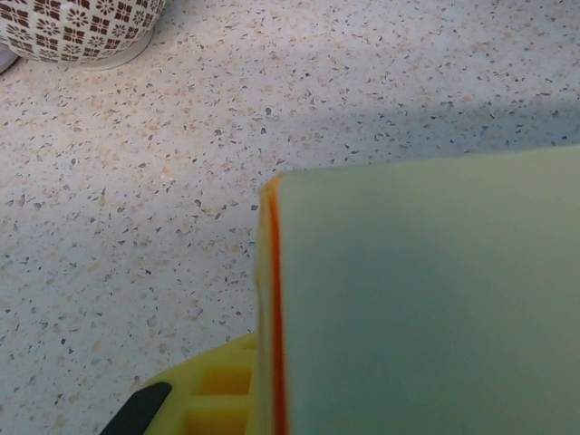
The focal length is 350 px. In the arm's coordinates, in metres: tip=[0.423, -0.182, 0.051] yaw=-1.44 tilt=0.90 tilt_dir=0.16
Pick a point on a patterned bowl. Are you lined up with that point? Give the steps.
Patterned bowl: at (82, 32)
Spot straight below the gripper: (300, 355)
Offset right in the picture ~ -0.090 m
Offset up in the picture ~ 0.126 m
Picture right, in the arm's axes = (cos(yaw), sin(yaw)) = (cos(-1.44), sin(-1.44)) = (0.130, -0.991)
Picture up, in the arm's axes = (-sin(yaw), cos(yaw)) = (0.991, 0.130)
Move = offset right * picture right + offset up * picture up = -0.090 * (0.130, -0.991) + 0.126 * (0.991, 0.130) = (0.113, 0.106) m
New position = tip + move = (0.423, -0.182) + (0.113, 0.106) = (0.536, -0.076) m
Distance to move = sqrt(0.113**2 + 0.106**2) = 0.155 m
Lined up (within 0.02 m)? 0.155 >= 0.02, so no
